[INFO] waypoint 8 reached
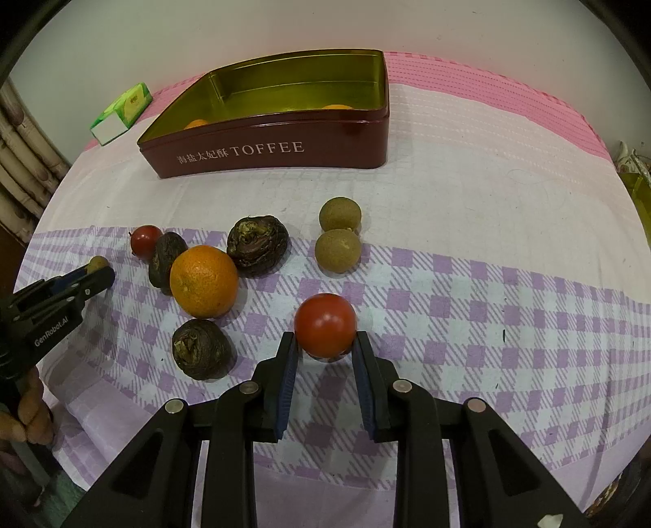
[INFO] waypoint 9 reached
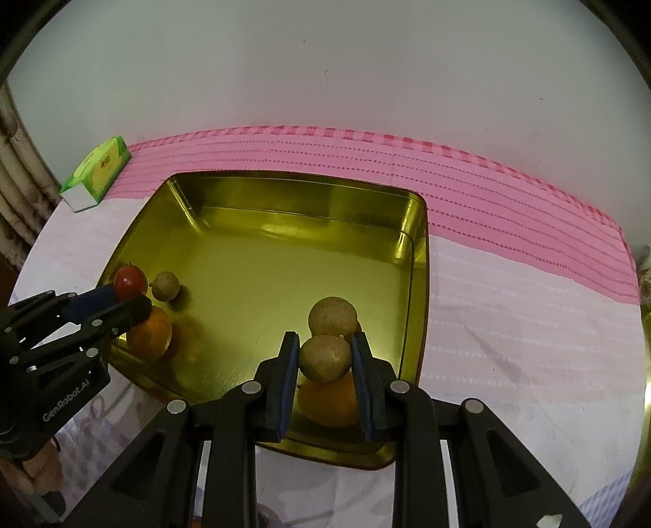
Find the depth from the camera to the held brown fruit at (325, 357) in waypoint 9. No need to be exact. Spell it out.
Eleven centimetres.

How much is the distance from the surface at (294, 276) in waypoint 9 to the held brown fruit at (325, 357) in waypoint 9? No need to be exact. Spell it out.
Ten centimetres.

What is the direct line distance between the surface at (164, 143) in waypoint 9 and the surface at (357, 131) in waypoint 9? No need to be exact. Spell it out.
Thirty-four centimetres.

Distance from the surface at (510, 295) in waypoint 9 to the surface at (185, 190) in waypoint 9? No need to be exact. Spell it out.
Thirty-two centimetres.

